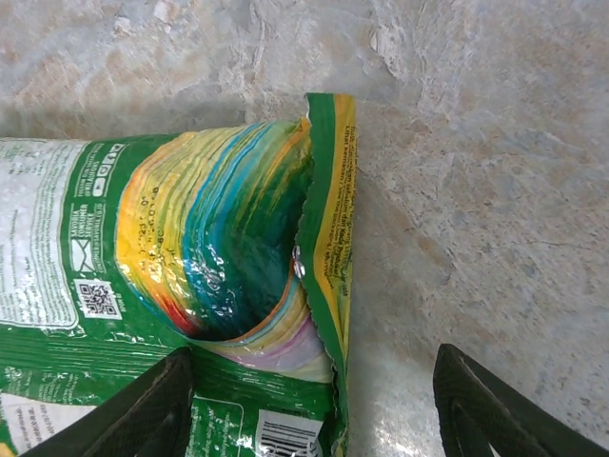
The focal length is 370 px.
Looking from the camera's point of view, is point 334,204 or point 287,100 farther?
point 287,100

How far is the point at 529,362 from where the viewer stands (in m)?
0.091

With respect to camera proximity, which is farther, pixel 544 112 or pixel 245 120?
pixel 245 120

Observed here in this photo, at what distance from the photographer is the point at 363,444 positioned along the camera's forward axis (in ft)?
0.355

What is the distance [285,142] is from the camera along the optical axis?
0.262 ft

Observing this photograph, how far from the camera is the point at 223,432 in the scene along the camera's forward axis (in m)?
0.088

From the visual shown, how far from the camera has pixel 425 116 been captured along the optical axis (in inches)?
3.68

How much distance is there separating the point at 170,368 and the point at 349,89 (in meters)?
0.081

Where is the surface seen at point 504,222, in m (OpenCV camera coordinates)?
(0.048, -0.002, 0.090)

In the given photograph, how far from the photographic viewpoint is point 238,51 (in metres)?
0.109

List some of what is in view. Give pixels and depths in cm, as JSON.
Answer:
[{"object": "green packet", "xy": [143, 267], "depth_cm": 8.6}]

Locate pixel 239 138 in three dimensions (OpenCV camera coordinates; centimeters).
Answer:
(-1.6, -2.1, 8.5)

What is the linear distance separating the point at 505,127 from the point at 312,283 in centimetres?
5.9

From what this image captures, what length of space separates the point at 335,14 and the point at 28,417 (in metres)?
0.148

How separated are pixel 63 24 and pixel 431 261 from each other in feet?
0.481

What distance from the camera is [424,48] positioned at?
0.092 meters

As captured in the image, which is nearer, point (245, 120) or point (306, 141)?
point (306, 141)

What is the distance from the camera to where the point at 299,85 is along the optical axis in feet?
0.340
